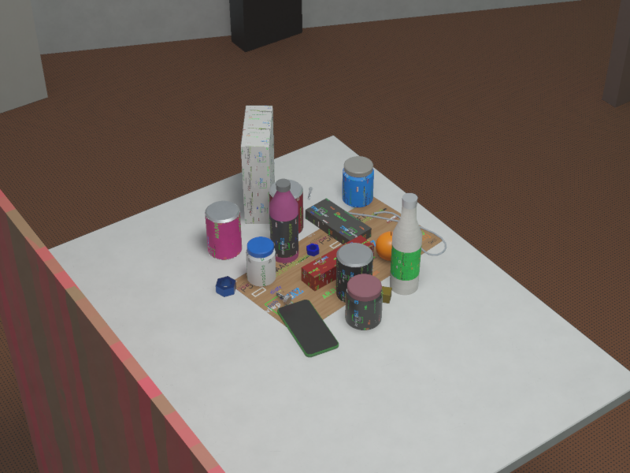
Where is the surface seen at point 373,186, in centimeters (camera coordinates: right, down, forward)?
(13.7, -11.6, 258.5)

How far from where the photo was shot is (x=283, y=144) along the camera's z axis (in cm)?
425.9

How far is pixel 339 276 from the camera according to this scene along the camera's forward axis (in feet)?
7.35

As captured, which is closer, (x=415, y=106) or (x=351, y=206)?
(x=351, y=206)

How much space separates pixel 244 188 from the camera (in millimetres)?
2416

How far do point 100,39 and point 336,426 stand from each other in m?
3.17

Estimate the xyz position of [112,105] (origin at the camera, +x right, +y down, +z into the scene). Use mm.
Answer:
(-817, -528, 4473)

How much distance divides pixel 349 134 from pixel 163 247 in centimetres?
199.8

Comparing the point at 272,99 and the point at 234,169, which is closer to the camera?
the point at 234,169

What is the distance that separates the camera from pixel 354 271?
2211 mm

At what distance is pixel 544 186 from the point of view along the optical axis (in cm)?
405.3

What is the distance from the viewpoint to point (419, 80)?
15.143ft

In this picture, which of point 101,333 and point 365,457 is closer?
point 101,333

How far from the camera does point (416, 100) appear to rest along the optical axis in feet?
14.76

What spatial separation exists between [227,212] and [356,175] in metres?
0.32

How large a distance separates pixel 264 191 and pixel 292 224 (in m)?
0.14

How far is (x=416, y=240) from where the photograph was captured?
2212 mm
